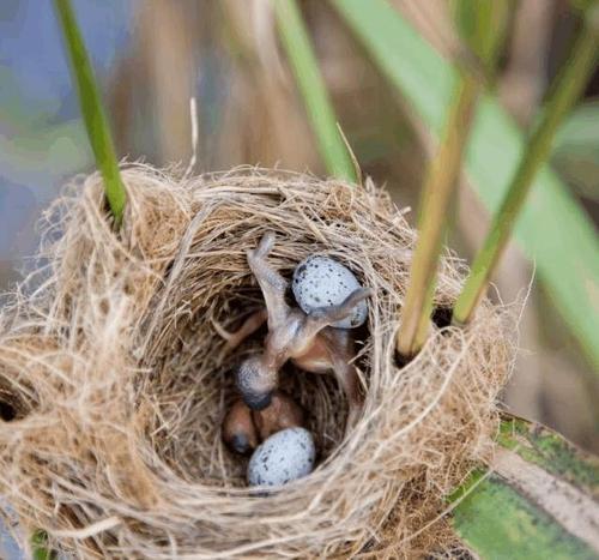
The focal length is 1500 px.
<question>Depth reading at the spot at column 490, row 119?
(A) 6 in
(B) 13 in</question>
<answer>B</answer>
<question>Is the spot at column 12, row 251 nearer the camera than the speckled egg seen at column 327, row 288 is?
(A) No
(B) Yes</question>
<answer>A</answer>
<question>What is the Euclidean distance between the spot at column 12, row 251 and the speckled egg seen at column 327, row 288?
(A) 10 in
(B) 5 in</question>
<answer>B</answer>
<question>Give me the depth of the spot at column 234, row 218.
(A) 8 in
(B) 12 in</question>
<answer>B</answer>
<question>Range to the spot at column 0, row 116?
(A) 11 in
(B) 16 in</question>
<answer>B</answer>
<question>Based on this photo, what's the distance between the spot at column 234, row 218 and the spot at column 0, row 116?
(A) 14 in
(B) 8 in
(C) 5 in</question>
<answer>C</answer>
